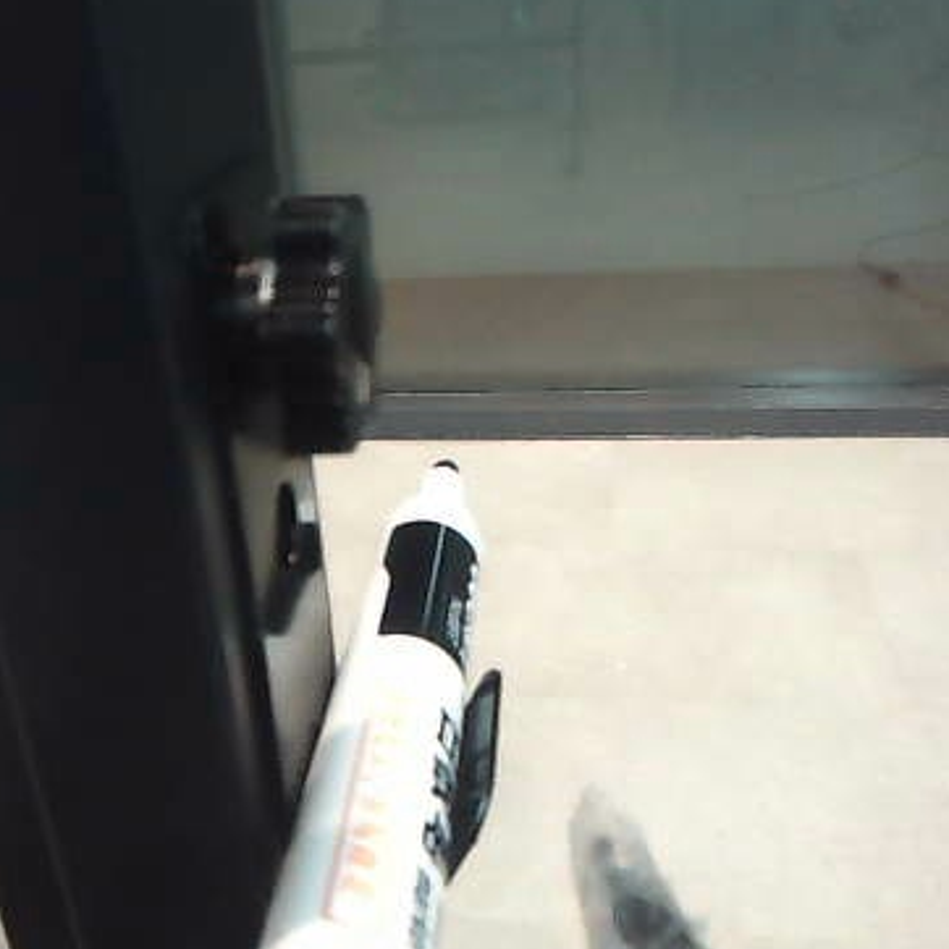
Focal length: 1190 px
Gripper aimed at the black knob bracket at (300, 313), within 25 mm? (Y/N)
N
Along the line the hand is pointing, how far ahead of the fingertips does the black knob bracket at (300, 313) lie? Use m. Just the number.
0.02
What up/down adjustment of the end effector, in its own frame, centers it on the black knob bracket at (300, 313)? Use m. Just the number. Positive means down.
-0.04
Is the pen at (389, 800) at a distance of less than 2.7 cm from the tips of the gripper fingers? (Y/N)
Y
